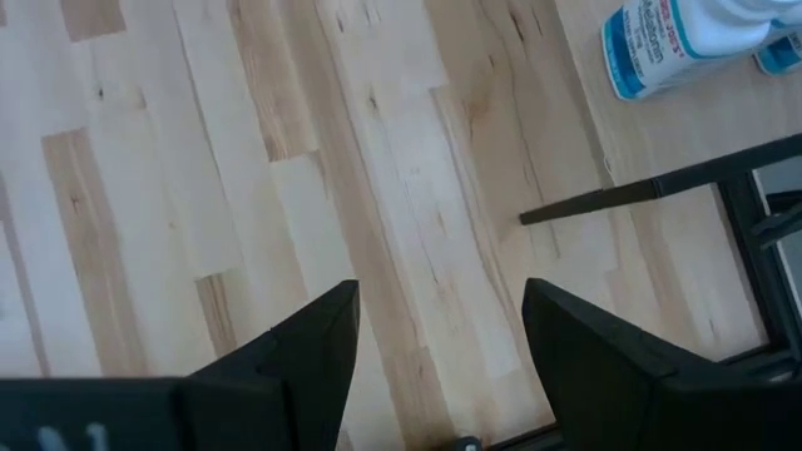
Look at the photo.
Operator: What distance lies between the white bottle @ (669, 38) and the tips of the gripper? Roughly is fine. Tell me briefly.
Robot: Close to 17 cm.
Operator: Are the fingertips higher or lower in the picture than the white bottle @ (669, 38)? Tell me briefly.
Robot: The fingertips are lower in the picture.
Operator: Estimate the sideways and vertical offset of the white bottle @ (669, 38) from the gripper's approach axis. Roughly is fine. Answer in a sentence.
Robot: It's 11 cm to the right and 7 cm up in the gripper's frame.
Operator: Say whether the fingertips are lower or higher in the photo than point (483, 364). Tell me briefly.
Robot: The fingertips are higher in the photo.
